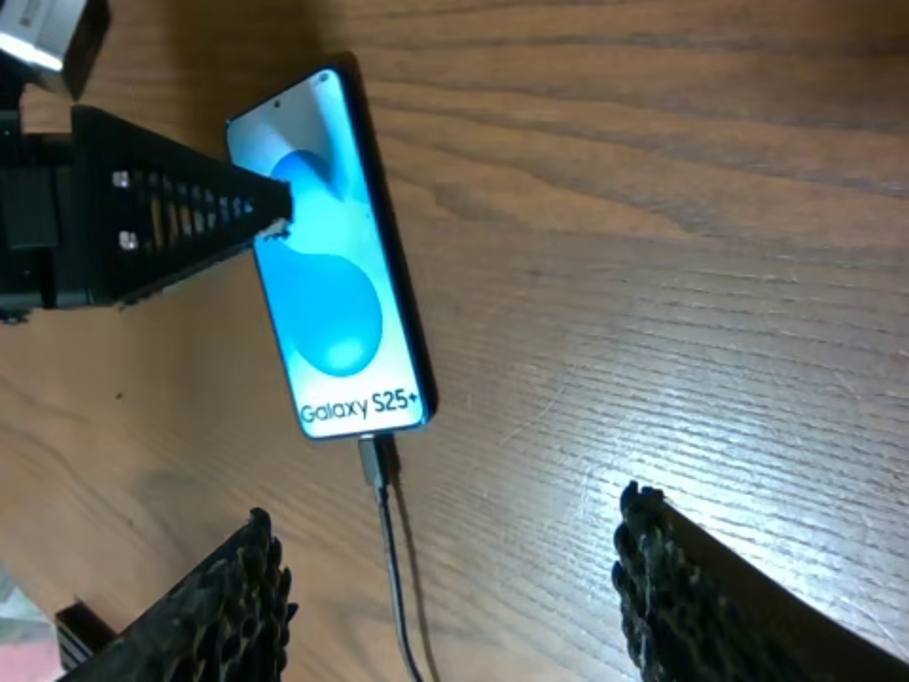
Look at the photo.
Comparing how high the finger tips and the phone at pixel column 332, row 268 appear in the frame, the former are lower.
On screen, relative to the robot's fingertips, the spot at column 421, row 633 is lower.
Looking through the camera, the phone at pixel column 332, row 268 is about 26.9cm away.
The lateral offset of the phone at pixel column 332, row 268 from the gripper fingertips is 4.4cm to the left.
